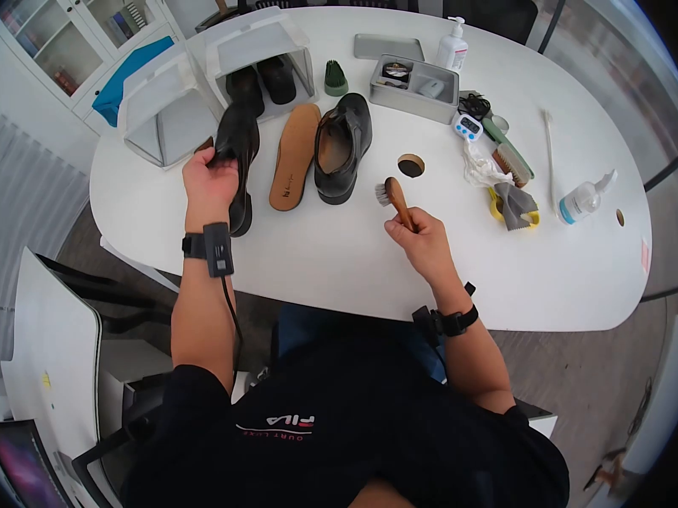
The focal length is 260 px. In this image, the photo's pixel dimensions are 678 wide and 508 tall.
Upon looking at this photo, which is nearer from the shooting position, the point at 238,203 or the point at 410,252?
the point at 410,252

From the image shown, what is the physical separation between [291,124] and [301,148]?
0.079 meters

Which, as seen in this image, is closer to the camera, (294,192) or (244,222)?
(244,222)

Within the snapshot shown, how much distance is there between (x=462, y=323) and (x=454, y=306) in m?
0.031

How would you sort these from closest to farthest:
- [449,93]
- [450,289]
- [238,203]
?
[450,289]
[238,203]
[449,93]

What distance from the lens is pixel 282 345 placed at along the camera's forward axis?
2.064 ft

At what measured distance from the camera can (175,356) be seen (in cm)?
29.9

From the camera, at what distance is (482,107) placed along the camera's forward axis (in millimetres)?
549

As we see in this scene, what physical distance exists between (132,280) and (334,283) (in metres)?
1.447

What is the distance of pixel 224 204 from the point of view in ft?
1.163

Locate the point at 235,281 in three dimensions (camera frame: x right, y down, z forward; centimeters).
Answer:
(-18.5, 5.0, 44.0)

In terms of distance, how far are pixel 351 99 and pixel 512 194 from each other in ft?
1.411

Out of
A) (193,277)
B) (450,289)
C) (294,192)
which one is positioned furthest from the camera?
(294,192)

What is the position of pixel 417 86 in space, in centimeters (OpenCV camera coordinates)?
(20.1, -40.7, 52.1)

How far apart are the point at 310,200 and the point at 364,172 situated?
129 mm

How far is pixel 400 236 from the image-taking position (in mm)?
383

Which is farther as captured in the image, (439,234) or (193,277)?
(439,234)

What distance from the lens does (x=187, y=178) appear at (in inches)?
13.27

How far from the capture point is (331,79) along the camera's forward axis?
0.547 metres

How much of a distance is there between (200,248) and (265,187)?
0.240 metres

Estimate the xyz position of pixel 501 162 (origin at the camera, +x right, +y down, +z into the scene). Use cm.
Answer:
(39.7, -21.5, 51.2)

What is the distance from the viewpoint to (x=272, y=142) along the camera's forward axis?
54.3 centimetres

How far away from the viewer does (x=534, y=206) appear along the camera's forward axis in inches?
18.49
